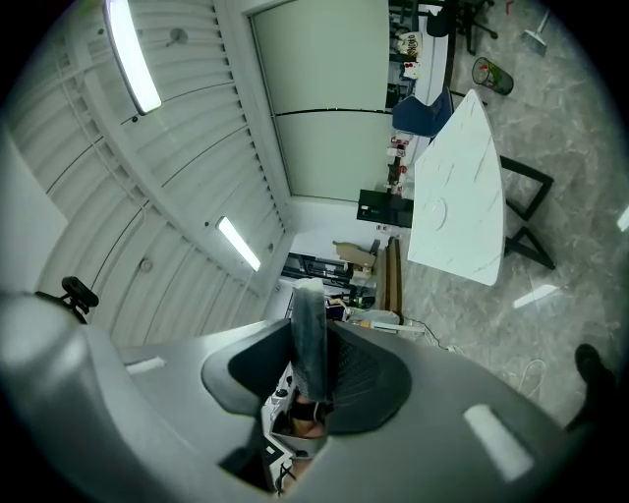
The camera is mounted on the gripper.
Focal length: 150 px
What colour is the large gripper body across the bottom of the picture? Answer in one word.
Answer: Grey
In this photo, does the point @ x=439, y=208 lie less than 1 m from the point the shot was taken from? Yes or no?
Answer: yes
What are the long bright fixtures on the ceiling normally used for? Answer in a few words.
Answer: Lighting the room
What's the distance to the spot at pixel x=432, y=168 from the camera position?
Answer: 0.64 m
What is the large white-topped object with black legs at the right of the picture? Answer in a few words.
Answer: A table
